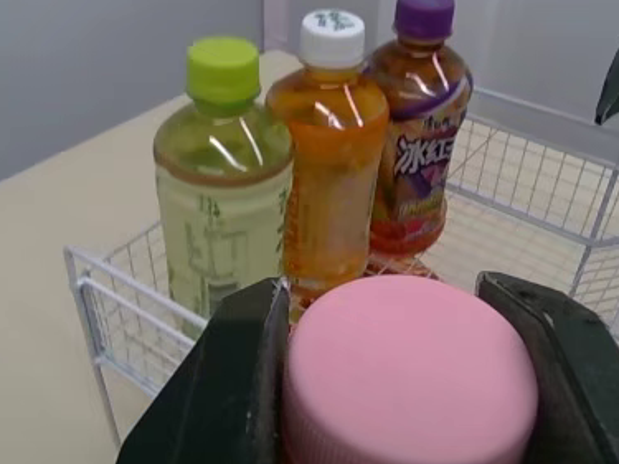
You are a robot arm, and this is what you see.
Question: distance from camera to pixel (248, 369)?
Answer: 71 millimeters

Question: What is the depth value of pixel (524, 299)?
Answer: 84 millimeters

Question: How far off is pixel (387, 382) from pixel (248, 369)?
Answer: 16 millimeters

